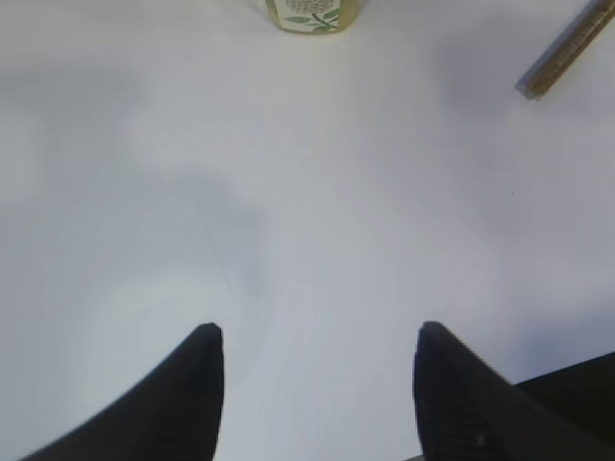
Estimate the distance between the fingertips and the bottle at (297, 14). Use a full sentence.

The distance from the fingertips to the bottle at (297, 14) is 25.3 cm.

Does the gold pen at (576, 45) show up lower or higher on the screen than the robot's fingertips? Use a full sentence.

In the photo, the gold pen at (576, 45) appears higher than the robot's fingertips.

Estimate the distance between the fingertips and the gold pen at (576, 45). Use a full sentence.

The distance from the fingertips to the gold pen at (576, 45) is 30.9 cm.

